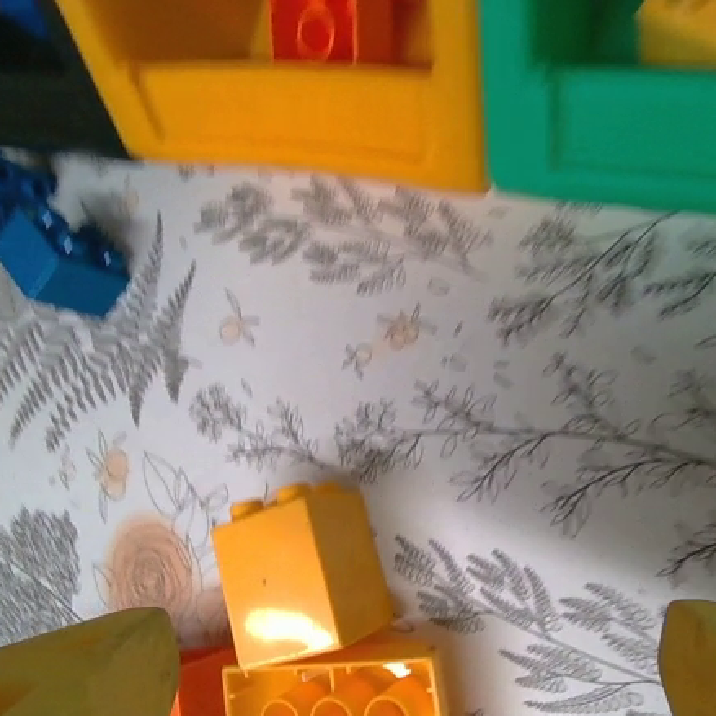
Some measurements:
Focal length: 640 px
- Does a 7 centimetres opening suffice to grasp the glossy yellow-orange brick near (302,578) across its width?
- yes
- Distance between the red-orange lego near (198,713) and the glossy yellow-orange brick near (302,578) please
- about 5.7 centimetres
- Estimate the distance from the camera to the red-orange lego near (198,713).
- about 17.7 centimetres
